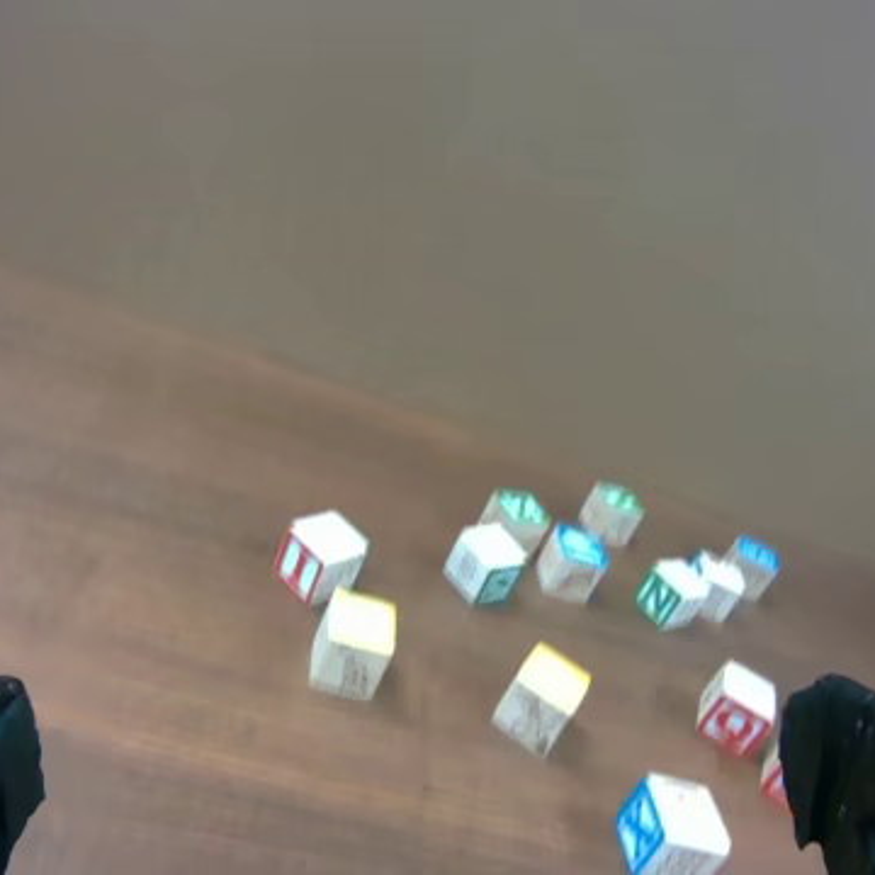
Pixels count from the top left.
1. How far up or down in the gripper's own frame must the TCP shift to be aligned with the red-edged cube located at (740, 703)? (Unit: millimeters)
down: 232 mm
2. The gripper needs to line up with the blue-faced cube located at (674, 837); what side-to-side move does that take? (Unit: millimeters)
right: 100 mm
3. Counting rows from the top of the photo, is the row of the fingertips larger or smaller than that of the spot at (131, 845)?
smaller
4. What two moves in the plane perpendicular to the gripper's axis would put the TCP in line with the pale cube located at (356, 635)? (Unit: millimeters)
left: 30 mm, then down: 156 mm
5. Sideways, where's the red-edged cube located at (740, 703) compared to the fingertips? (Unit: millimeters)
right: 164 mm
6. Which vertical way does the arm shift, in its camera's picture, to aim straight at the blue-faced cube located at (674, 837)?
down
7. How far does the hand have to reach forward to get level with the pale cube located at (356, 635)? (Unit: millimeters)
201 mm
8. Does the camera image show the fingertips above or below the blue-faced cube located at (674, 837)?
above
